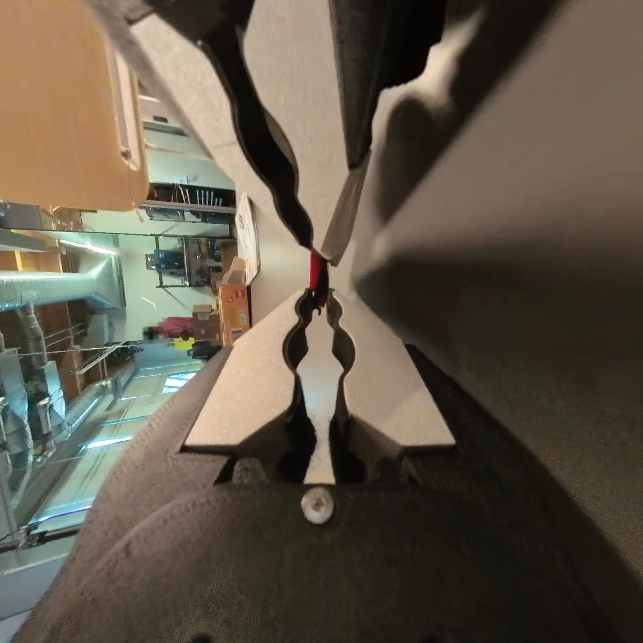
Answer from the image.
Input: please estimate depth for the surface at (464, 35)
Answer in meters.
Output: 0.082
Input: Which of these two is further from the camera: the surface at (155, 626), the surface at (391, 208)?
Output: surface at (391, 208)
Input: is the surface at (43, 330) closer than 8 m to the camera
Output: Yes.
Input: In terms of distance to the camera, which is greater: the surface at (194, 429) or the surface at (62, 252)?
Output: surface at (62, 252)
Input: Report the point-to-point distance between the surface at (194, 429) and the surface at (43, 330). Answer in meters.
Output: 6.080
